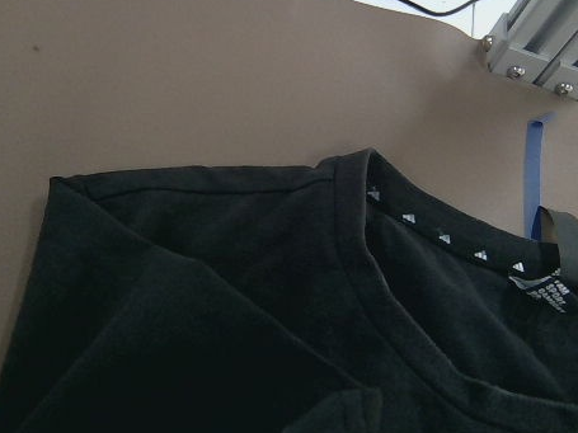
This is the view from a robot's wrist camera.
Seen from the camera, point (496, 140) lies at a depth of 342 millimeters.
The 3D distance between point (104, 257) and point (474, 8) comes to 473 millimeters.
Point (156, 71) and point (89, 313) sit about 140 millimeters from each other.
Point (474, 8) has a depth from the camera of 574 millimeters.
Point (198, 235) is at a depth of 266 millimeters.
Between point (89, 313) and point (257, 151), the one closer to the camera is point (89, 313).
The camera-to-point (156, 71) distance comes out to 314 millimeters.
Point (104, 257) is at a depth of 247 millimeters.
